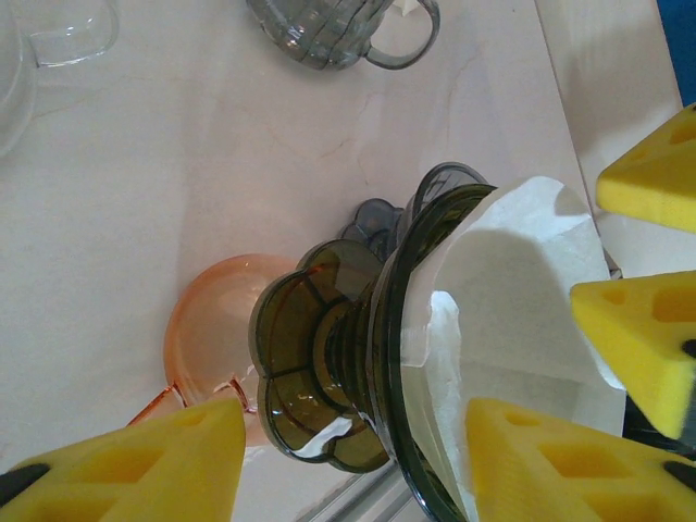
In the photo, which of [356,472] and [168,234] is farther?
[168,234]

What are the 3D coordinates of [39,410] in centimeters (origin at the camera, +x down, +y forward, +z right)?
(6.5, 18.4, -13.5)

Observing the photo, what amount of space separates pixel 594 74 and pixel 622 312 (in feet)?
2.185

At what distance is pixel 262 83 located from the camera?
0.287 meters

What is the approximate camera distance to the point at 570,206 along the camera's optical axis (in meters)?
0.139

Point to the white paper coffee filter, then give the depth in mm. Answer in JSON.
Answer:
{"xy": [511, 294], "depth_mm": 141}

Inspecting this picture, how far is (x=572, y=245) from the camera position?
0.147m

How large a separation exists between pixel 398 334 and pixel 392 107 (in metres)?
0.312

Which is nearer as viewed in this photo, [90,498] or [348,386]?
[90,498]

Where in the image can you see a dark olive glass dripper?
(326, 359)

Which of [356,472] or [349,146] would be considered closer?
[356,472]

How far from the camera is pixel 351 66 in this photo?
0.346 meters

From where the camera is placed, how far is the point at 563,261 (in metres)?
0.148

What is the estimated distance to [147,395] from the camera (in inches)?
8.34

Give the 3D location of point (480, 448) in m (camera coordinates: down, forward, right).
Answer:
(0.037, 0.084, 0.026)

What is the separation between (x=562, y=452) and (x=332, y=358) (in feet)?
0.349

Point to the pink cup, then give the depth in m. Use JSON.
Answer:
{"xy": [212, 326], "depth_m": 0.233}

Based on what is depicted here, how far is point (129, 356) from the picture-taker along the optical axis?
0.690ft

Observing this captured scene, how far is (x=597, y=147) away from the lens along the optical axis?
0.652 metres

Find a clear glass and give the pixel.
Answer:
(65,33)

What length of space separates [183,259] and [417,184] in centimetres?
21.8
